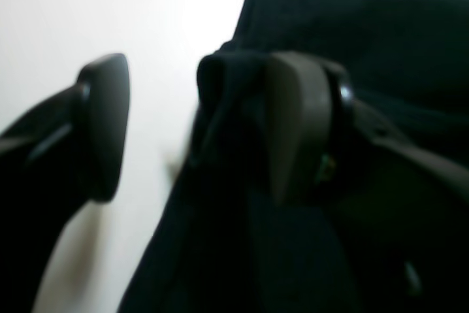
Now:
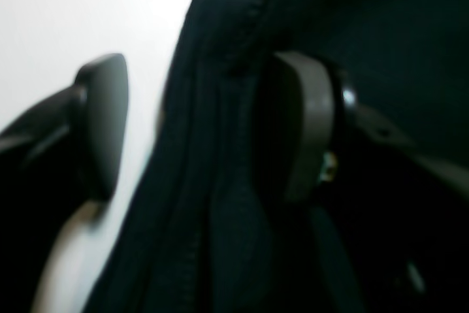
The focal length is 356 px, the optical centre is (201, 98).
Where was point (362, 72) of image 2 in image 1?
hidden
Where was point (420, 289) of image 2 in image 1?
on the gripper
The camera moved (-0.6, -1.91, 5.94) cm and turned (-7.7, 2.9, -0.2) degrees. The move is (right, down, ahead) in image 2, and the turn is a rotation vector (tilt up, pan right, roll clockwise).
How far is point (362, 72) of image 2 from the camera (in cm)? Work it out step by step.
Same point in image 1: hidden, so can't triangulate
Depth ≈ 12.0 cm
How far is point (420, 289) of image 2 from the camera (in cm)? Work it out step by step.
Same point in image 1: it moves with the camera, so can't triangulate
Depth ≈ 6.2 cm
